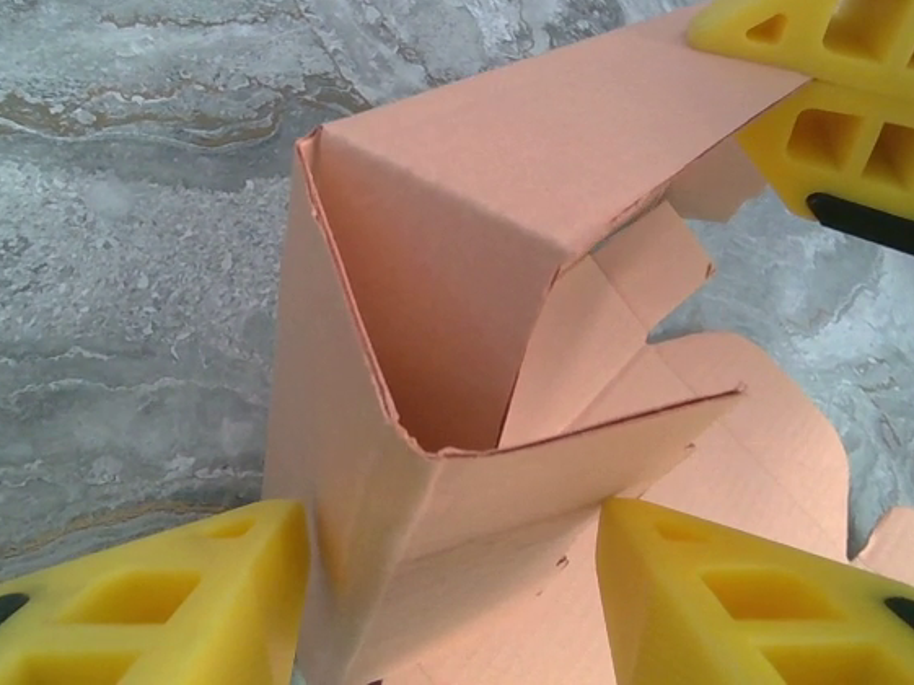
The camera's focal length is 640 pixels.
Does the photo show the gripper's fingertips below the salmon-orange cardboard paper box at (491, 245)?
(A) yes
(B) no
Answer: A
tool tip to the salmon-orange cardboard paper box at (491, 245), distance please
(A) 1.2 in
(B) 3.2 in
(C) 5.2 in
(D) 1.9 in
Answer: D
